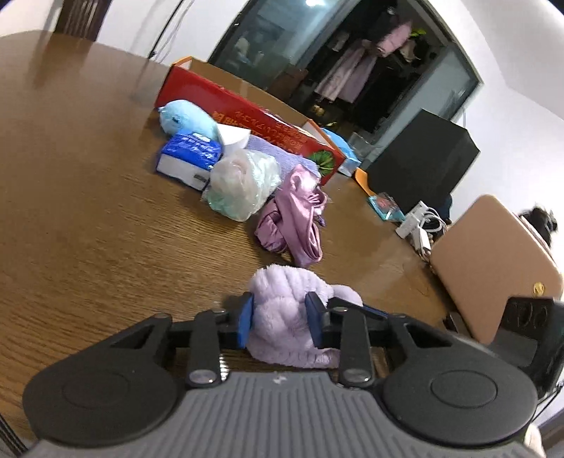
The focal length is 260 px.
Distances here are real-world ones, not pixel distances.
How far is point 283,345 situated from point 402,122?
2.741m

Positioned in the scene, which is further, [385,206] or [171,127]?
[385,206]

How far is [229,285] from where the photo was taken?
182 mm

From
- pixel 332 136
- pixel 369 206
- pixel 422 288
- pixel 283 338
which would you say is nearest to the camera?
pixel 283 338

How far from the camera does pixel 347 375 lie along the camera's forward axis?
0.061 m

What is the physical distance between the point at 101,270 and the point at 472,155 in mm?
825

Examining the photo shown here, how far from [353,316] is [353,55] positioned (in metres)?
3.523

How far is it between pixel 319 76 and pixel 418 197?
10.101 ft

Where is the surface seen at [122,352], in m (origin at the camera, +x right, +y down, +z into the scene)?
(-0.046, 0.034, 0.062)

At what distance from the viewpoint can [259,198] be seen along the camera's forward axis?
22.1 cm

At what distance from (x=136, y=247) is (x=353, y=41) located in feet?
11.610

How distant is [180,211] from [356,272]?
0.215m

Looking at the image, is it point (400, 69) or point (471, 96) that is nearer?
point (471, 96)

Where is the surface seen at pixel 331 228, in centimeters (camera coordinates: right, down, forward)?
(7.0, -1.0, 36.4)

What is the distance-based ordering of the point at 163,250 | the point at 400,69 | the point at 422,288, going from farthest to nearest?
the point at 400,69 > the point at 422,288 > the point at 163,250

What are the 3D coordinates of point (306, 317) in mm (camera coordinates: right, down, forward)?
(13, 44, 135)

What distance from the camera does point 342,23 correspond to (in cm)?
226.2

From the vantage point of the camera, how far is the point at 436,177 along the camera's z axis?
1.959 ft

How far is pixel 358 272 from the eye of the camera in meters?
0.317

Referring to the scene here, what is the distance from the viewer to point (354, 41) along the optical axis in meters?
2.533

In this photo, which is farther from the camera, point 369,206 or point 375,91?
point 375,91

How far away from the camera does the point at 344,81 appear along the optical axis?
9.230 ft

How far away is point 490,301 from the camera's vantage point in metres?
0.382
